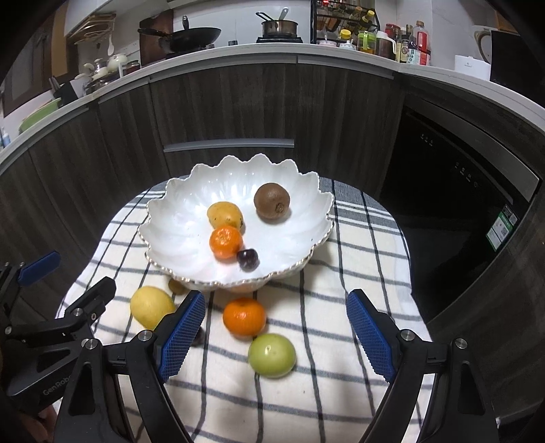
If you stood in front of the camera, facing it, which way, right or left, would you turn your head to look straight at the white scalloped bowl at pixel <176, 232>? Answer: right
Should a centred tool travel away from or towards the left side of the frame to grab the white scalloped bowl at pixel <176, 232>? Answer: towards
